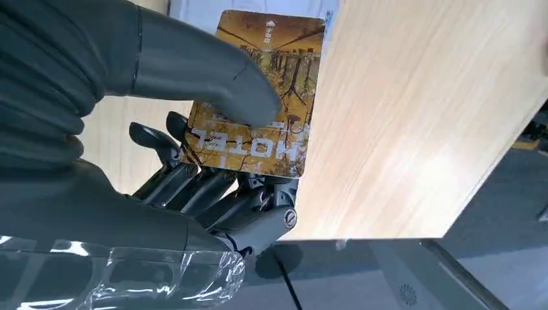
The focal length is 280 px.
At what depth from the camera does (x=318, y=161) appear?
12.55 inches

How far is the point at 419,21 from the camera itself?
0.875 feet

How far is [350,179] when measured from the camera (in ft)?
1.171

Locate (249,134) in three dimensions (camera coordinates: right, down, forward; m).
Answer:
(-0.011, -0.010, 0.120)

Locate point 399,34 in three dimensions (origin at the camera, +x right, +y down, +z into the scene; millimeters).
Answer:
(121, -119, 268)

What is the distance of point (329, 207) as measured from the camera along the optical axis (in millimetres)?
375

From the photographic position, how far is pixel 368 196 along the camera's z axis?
38.9cm

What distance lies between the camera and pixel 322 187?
34.7 cm

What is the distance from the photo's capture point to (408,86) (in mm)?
305

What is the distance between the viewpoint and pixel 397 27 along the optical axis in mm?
263

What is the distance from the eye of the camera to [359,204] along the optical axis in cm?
39.3
